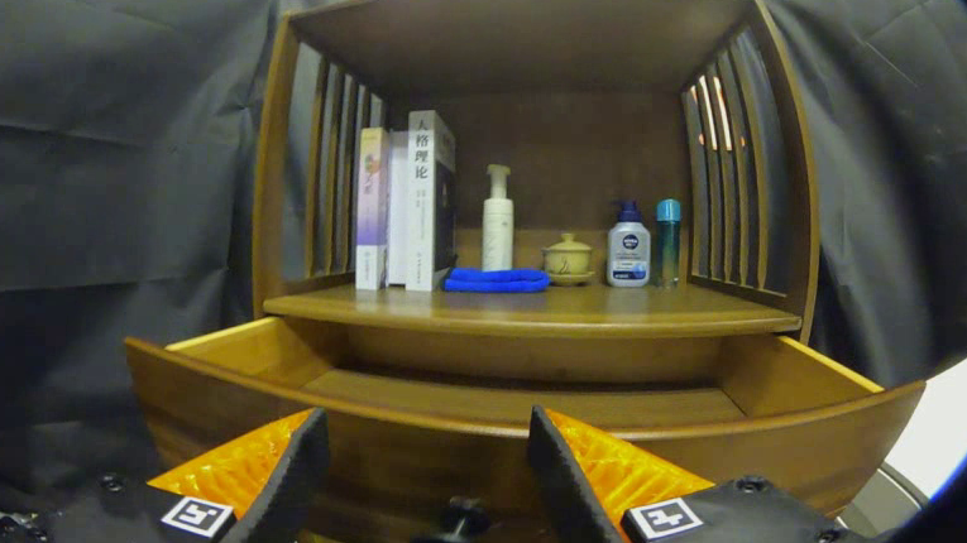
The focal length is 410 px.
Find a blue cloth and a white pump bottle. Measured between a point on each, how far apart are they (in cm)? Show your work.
Blue cloth: at (465, 280), depth ~ 52.2 cm
White pump bottle: at (499, 207), depth ~ 58.0 cm
Difference in the image plane ~ 12.5 cm
Depth difference = 58.0 - 52.2 = 5.8 cm
Straight-line distance = sqrt(difference in the image plane**2 + depth difference**2) = sqrt(12.5**2 + 5.8**2) = 13.8 cm
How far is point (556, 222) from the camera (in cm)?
66.1
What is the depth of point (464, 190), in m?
0.694
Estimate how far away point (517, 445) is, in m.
0.156
